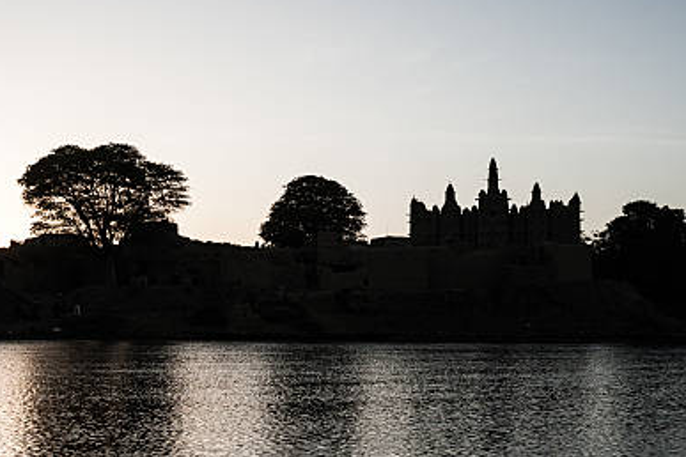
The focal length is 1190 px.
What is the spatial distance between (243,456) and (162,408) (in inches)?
487

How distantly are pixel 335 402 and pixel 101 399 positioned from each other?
838 cm

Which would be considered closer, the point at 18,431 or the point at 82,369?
the point at 18,431

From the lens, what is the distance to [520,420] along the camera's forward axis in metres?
36.7

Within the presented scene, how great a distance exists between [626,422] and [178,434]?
45.1 feet

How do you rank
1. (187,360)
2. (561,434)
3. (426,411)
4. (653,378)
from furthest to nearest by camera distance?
(187,360)
(653,378)
(426,411)
(561,434)

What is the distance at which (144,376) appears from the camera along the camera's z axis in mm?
54207

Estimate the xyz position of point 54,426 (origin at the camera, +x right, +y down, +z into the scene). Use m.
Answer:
(-8.29, 5.68, 33.98)

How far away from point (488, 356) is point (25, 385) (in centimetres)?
3409

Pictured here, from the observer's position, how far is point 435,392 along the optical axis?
4701 centimetres

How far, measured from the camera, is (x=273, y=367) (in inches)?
2439

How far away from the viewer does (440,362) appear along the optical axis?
6791cm

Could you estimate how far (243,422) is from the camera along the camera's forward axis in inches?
1402

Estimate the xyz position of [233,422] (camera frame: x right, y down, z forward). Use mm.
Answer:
(-3288, 5805, 35607)

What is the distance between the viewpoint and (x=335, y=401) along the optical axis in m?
42.7

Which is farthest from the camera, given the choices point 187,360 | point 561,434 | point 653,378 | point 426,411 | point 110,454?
point 187,360

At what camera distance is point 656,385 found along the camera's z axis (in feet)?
171

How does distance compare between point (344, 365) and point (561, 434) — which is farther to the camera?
point (344, 365)

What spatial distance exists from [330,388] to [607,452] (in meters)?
20.2

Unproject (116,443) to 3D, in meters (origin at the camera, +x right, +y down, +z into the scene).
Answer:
(-5.73, 5.44, 29.98)

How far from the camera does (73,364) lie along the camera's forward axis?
208 ft

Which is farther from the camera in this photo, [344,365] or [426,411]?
[344,365]

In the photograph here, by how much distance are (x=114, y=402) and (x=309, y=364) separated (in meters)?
25.3
